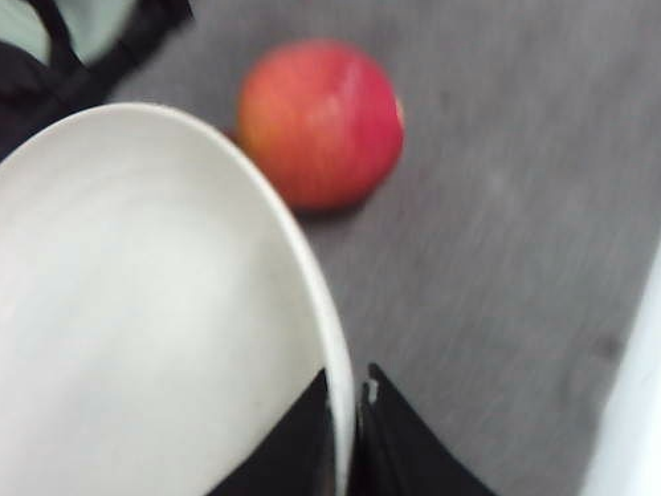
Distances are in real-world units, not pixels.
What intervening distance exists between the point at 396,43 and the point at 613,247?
0.569 feet

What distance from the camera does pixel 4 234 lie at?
206 millimetres

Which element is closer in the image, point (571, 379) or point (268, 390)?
point (268, 390)

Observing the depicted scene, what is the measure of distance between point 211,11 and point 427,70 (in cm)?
14.8

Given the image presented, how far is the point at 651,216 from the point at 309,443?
260 mm

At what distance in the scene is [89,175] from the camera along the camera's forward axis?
187 millimetres

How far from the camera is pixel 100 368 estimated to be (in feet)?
0.61

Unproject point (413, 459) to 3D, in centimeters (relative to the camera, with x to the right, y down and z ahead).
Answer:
(1.2, 3.1, 8.8)

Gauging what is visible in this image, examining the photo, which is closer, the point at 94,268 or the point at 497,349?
the point at 94,268

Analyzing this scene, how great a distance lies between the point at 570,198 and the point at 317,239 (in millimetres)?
129

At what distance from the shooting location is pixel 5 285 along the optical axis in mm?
210

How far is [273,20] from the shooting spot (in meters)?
0.38

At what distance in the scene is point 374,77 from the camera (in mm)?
260

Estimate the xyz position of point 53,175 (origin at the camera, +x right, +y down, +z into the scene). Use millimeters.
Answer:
(-87, -23, 193)

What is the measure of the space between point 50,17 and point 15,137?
0.07 meters

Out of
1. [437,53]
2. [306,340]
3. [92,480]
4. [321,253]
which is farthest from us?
[437,53]

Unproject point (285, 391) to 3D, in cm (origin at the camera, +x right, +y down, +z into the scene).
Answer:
(-1.1, 3.4, 14.2)

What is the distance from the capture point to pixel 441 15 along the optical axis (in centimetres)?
37.0

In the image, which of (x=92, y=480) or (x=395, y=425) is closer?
(x=395, y=425)

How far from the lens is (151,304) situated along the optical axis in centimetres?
17.4

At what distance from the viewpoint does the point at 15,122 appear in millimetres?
331

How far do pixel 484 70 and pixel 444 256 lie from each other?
125 millimetres

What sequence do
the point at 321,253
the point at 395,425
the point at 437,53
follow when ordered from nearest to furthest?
the point at 395,425 < the point at 321,253 < the point at 437,53
